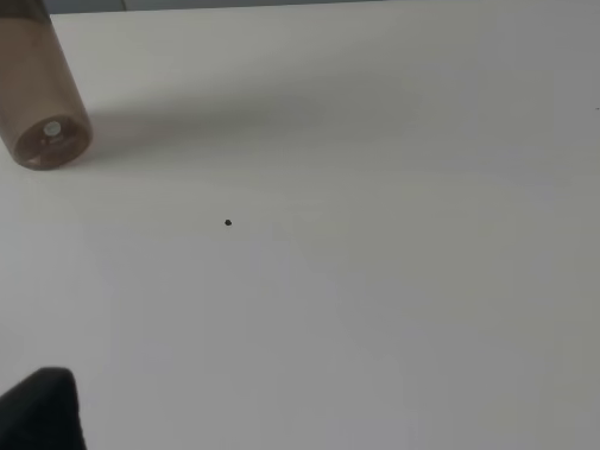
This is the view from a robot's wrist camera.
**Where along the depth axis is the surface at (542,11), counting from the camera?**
~64.5 cm.

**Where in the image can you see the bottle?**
(19,61)

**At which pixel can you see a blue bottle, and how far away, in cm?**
I can't answer that: there isn't a blue bottle in the photo.

